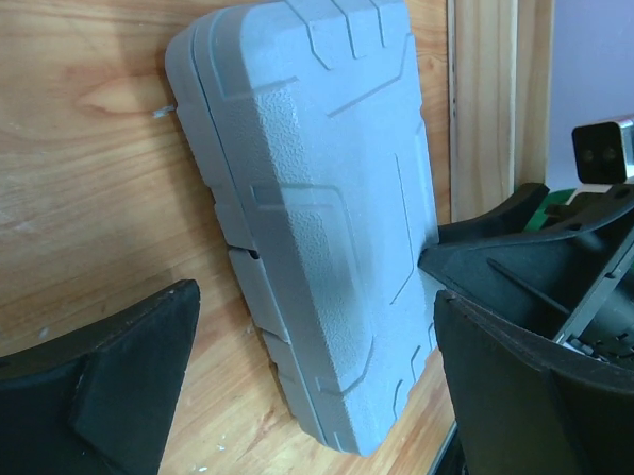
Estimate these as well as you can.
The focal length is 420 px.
Operator: Which has the larger depth value, the point at [514, 258] or the point at [612, 464]? Tell me briefly.
Robot: The point at [514, 258] is more distant.
Operator: Which has the larger depth value, the point at [305, 206] or the point at [624, 349]? Tell me briefly.
Robot: The point at [624, 349] is more distant.
Operator: Which has the larger depth value, the point at [441, 249] or the point at [588, 82]? Tell me briefly.
Robot: The point at [588, 82] is more distant.
Operator: How far does the camera sit from the point at [205, 17]? Tell me briefly.
Robot: 12.3 cm.
